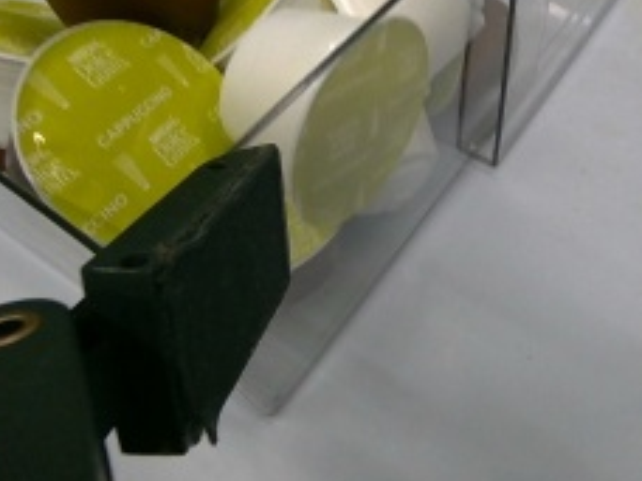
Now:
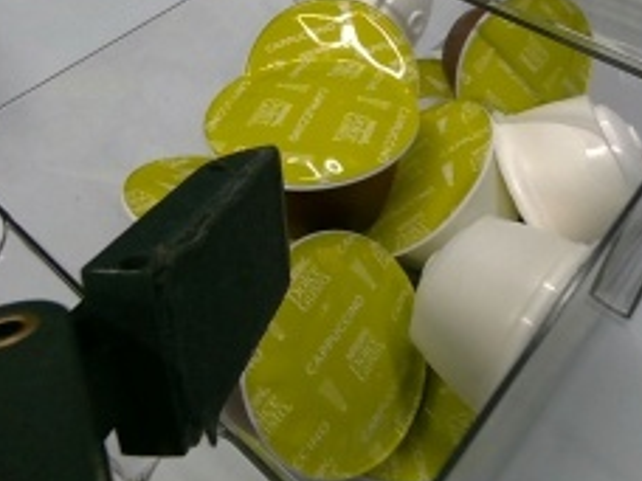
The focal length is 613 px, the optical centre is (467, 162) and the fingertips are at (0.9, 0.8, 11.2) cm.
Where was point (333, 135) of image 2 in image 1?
out of view
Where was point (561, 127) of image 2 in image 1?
out of view
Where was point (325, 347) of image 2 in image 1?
[121, 125]
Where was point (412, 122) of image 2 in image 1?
out of view
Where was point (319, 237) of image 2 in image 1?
[117, 26]
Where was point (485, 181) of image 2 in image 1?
out of view
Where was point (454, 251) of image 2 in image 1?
[253, 35]
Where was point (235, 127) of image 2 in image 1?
out of view
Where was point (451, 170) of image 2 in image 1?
out of view
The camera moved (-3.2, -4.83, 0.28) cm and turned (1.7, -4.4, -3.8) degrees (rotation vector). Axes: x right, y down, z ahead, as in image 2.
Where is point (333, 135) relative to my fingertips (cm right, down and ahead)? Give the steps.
In image 1: out of view, so can't triangulate
Estimated depth ≈ 14.9 cm
Right of the camera = (x - centre x) × depth / focal length = (333 - 467) × 14.9 / 613 = -3.3 cm
Down from the camera = (y - centre y) × depth / focal length = (135 - 162) × 14.9 / 613 = -0.7 cm
Offset = (right, down, depth) - fingertips = (-3.3, -0.7, 14.9) - (0.9, 0.8, 11.2) = (-4.2, -1.5, 3.7) cm
Between the fingers? no
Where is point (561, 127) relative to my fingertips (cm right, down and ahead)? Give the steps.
In image 1: out of view, so can't triangulate
Estimated depth ≈ 16.7 cm
Right of the camera = (x - centre x) × depth / focal length = (561 - 467) × 16.7 / 613 = 2.6 cm
Down from the camera = (y - centre y) × depth / focal length = (127 - 162) × 16.7 / 613 = -1.0 cm
Offset = (right, down, depth) - fingertips = (2.6, -1.0, 16.7) - (0.9, 0.8, 11.2) = (1.7, -1.8, 5.5) cm
Between the fingers? no
